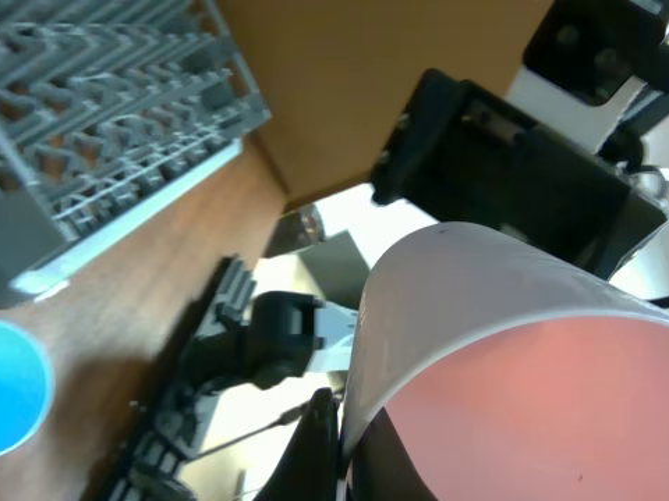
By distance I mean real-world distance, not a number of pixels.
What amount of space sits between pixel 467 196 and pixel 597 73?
0.253 ft

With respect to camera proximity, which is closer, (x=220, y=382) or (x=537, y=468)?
(x=537, y=468)

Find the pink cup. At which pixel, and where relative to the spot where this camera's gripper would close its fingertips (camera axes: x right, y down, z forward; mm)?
(558, 376), offset (55, -2, 18)

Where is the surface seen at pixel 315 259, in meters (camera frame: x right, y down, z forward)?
(-0.110, 0.054, 2.703)

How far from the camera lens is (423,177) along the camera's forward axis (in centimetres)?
23.7

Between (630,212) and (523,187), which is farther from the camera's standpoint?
(523,187)

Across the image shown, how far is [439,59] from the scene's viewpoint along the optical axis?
771mm

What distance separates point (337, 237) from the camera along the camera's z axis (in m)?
2.589

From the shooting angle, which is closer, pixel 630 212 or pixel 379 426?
pixel 379 426

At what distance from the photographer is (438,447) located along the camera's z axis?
11.6 cm

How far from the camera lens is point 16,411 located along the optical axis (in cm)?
28.5

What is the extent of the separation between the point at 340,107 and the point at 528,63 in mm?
684

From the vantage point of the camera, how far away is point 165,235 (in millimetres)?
573

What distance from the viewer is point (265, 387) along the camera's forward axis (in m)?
0.478

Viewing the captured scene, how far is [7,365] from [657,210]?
1.205ft

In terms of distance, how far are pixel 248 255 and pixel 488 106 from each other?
0.573 meters

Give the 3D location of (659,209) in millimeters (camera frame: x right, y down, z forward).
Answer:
(135, -17, 182)

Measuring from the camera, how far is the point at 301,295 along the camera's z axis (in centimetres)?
48.2
